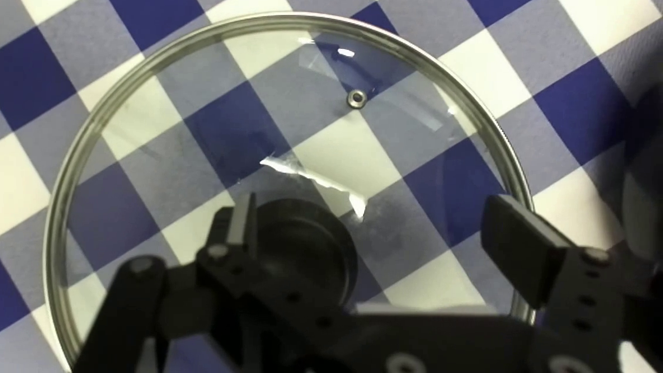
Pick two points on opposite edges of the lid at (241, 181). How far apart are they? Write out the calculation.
True span: about 23.8 cm
Edges: (52, 200), (513, 154)
Span in the image = sqrt((513 - 52)^2 + (200 - 154)^2) = 463 px
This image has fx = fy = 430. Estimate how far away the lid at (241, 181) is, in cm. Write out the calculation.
Distance from the camera = focal length * true span / span in the image = 430 * 23.8 / 463 = 22.1 cm
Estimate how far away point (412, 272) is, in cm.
22.8
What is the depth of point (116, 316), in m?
0.091
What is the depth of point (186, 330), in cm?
11.4
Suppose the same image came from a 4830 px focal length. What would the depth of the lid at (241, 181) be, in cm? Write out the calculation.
Distance from the camera = focal length * true span / span in the image = 4830 * 23.8 / 463 = 248.3 cm
